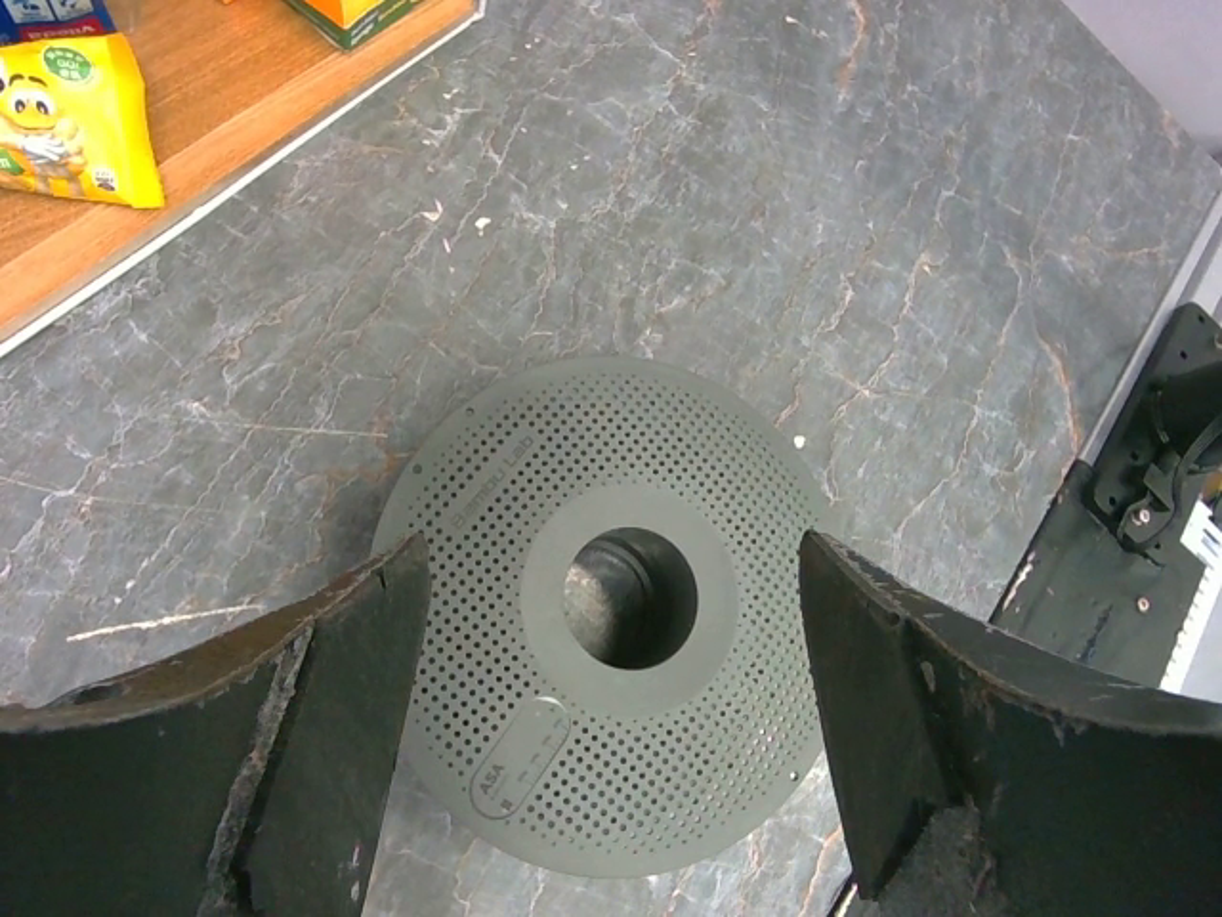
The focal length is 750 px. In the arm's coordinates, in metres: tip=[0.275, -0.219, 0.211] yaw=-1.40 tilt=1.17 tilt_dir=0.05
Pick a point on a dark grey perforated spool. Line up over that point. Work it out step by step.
Dark grey perforated spool: pixel (592, 768)
Going straight down, the gripper lands at: (514, 615)
Offset right in the picture ~ 0.030 m
Offset up in the picture ~ -0.054 m
Picture right, in the arm's axes = (cos(yaw), sin(yaw)) = (cos(-1.40), sin(-1.40)) = (0.170, -0.985)
Picture up, in the arm's axes = (-sin(yaw), cos(yaw)) = (0.985, 0.170)
Move = offset right * picture right + offset up * picture up = 0.030 * (0.170, -0.985) + (-0.054) * (0.985, 0.170) = (-0.048, -0.039) m
Goal = tip + move = (0.275, -0.219) + (-0.048, -0.039) = (0.227, -0.258) m
Distance to move = sqrt((-0.048)**2 + (-0.039)**2) = 0.062 m
Lined up before the move (within 0.02 m)? 0.062 >= 0.02, so no
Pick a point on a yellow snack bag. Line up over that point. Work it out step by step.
Yellow snack bag: pixel (73, 128)
Going straight down, the gripper lands at: (514, 615)
Offset right in the picture ~ -0.182 m
Offset up in the picture ~ 0.188 m
Picture right, in the arm's axes = (cos(yaw), sin(yaw)) = (cos(-1.40), sin(-1.40)) = (0.170, -0.985)
Picture up, in the arm's axes = (-sin(yaw), cos(yaw)) = (0.985, 0.170)
Move = offset right * picture right + offset up * picture up = -0.182 * (0.170, -0.985) + 0.188 * (0.985, 0.170) = (0.154, 0.211) m
Goal = tip + move = (0.275, -0.219) + (0.154, 0.211) = (0.429, -0.008) m
Distance to move = sqrt(0.154**2 + 0.211**2) = 0.261 m
Lined up before the move (within 0.02 m)? 0.261 >= 0.02, so no
